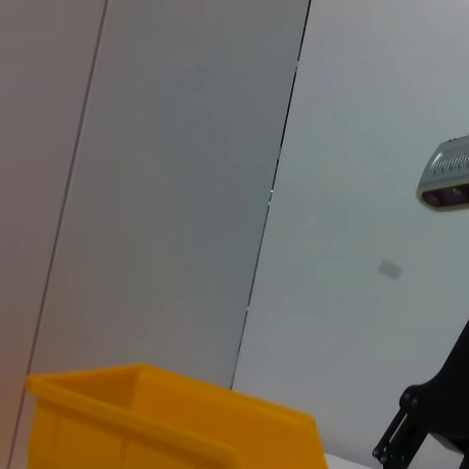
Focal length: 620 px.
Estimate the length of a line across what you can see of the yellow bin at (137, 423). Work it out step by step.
Physical size ≈ 22.1 cm
Opposite edges: (33, 427), (316, 427)
Apparent size = 316 − 33 = 283 px
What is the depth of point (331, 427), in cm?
90.8
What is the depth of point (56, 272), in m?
0.554
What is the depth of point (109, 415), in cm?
43.8
